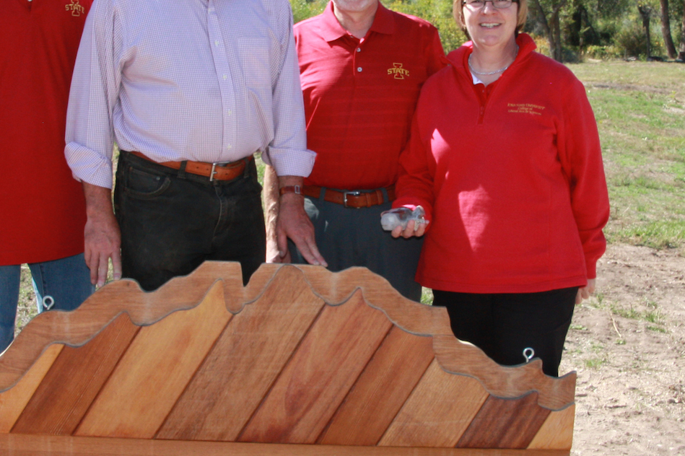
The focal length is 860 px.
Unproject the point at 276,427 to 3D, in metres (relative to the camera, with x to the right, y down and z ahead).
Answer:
(-0.20, 0.58, 2.55)

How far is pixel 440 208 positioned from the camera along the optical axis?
2965mm

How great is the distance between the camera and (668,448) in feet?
13.4

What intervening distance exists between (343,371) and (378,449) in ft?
0.87

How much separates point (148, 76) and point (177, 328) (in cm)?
91

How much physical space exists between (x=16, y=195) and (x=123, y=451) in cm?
95

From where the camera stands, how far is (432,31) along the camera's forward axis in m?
3.42

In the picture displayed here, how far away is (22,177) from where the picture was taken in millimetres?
2866

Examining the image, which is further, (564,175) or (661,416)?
(661,416)

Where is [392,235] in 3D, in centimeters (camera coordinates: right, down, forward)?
(18, 3, 313)

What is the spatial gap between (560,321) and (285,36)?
1.37 metres

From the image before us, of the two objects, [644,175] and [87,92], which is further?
[644,175]

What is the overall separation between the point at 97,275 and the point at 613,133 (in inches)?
509

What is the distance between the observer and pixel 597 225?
2.99 m

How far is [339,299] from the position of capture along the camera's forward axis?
2.45 m

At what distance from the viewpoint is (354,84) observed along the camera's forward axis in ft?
10.5

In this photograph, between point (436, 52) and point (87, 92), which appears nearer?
point (87, 92)

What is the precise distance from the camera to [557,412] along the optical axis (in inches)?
103

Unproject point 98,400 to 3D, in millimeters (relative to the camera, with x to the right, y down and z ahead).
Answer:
(-702, 495, 2479)

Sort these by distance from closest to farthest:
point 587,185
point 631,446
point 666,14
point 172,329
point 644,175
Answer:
1. point 172,329
2. point 587,185
3. point 631,446
4. point 644,175
5. point 666,14

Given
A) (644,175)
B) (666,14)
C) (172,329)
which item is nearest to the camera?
(172,329)

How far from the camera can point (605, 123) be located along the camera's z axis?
51.3 feet

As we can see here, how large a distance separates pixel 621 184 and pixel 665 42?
3683 centimetres
